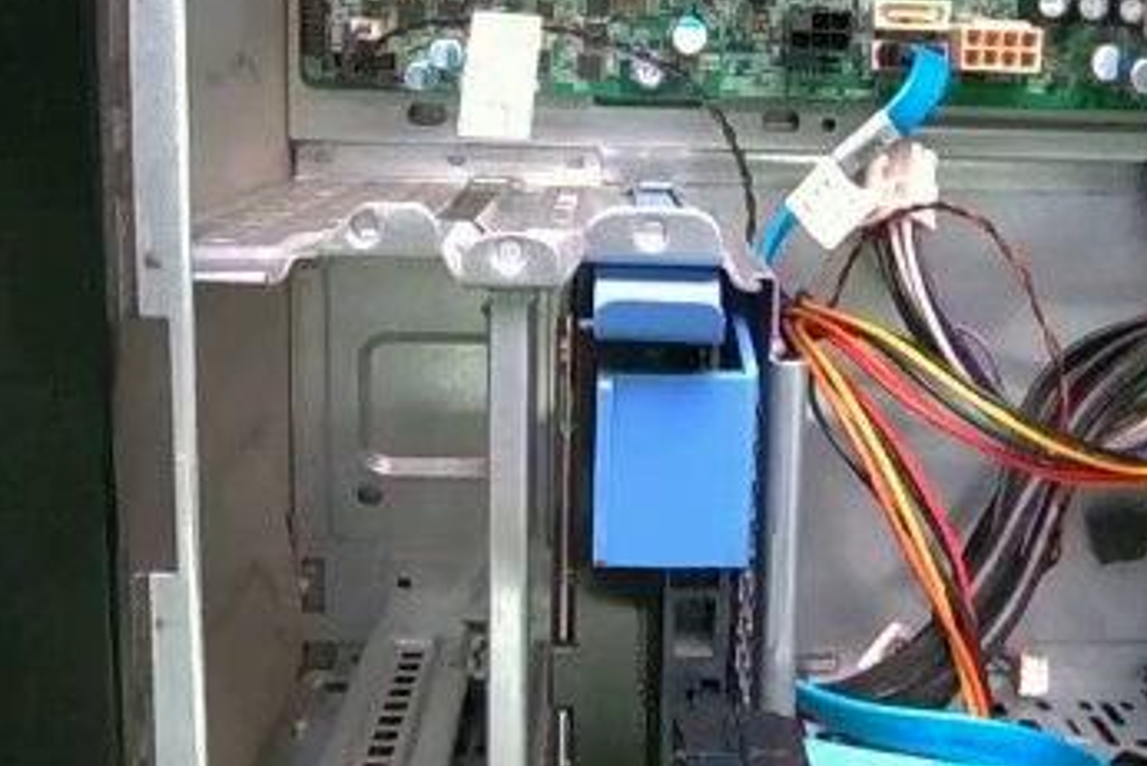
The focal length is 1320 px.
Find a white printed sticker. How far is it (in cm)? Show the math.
Pixel: (502, 77)
Edges: (494, 141), (506, 15)
Span in the image = sqrt((506 - 494)**2 + (141 - 15)**2) = 127 px
Actual span ~ 2.5 cm
Depth = focal length * actual span / span in the image = 1320 * 2.5 / 127 = 26.0 cm
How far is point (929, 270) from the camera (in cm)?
32.3
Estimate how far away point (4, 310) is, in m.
0.15
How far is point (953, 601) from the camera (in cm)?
26.3
